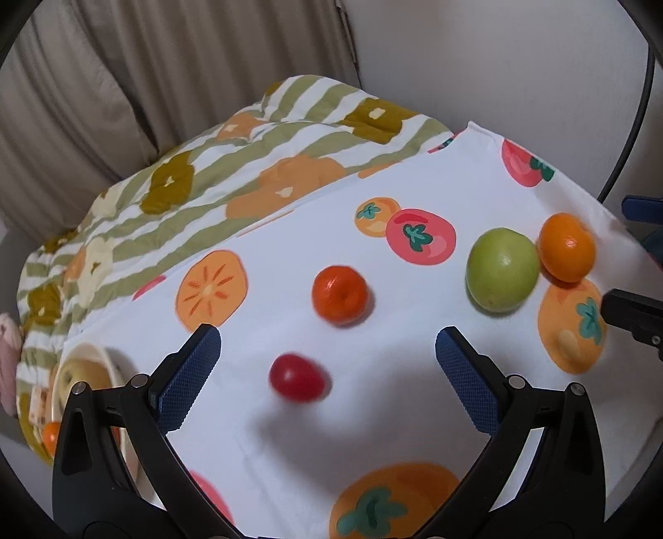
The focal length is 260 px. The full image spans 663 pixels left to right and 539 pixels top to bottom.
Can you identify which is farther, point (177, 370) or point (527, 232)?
point (527, 232)

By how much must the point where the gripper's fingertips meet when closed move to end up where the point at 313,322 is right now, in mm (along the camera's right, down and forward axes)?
(-11, 15, 49)

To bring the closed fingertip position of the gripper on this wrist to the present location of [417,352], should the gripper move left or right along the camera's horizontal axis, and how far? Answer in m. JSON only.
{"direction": "right", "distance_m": 0.058}

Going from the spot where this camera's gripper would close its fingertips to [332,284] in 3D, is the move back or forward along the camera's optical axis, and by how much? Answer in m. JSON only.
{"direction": "forward", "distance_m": 0.027}

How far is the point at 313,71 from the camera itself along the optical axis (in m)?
1.027

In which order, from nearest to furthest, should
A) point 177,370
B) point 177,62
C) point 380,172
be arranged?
point 177,370 < point 380,172 < point 177,62

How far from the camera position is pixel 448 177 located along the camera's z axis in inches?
9.47

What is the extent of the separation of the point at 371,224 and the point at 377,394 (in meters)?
0.140

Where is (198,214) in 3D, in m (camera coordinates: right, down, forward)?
(-0.335, -0.103, 0.588)

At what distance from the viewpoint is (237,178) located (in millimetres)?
618

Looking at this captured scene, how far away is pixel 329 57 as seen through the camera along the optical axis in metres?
0.997

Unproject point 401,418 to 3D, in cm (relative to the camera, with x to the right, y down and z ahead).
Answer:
(4.5, 10.1, 12.8)

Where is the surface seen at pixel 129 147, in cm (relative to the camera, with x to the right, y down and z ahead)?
(-83.2, -44.6, 74.9)

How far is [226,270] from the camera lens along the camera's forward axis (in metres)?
0.226

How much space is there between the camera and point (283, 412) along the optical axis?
5.67 inches

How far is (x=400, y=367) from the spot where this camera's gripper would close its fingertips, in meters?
0.063

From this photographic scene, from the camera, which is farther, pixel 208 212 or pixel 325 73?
pixel 325 73

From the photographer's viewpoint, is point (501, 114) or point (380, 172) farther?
point (501, 114)

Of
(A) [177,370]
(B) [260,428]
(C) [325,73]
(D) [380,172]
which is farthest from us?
(C) [325,73]

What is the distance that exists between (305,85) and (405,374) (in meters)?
0.949

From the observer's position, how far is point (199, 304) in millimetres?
209

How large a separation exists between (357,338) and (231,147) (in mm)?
690

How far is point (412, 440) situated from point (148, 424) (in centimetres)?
14.1

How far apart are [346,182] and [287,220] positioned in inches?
3.39

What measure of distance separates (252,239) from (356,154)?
0.423m

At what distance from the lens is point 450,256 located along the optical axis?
188 mm

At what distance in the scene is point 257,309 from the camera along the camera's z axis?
0.195 meters
